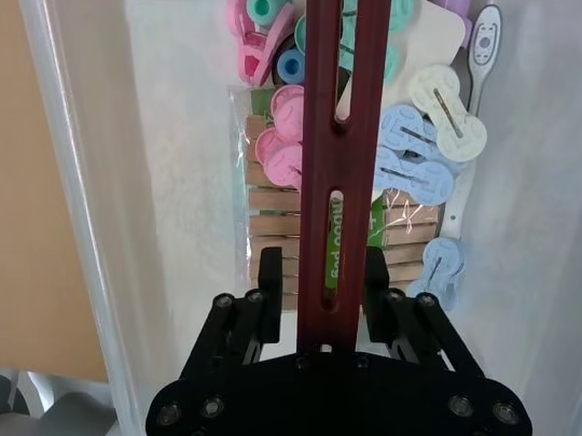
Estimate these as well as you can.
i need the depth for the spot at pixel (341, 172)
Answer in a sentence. Looking through the camera, the spot at pixel (341, 172) is about 11.9 cm away.
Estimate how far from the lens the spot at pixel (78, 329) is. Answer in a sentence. Along the camera's viewing axis, the spot at pixel (78, 329) is 46.4 cm out.
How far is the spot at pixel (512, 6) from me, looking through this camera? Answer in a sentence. Relative to the camera, the spot at pixel (512, 6) sits at a depth of 22.1 cm.
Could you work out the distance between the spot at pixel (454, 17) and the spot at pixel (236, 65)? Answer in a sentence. The direct distance between the spot at pixel (454, 17) and the spot at pixel (236, 65) works out to 11.9 cm.
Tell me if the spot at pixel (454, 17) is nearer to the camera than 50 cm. yes
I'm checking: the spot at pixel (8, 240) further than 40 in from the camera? no
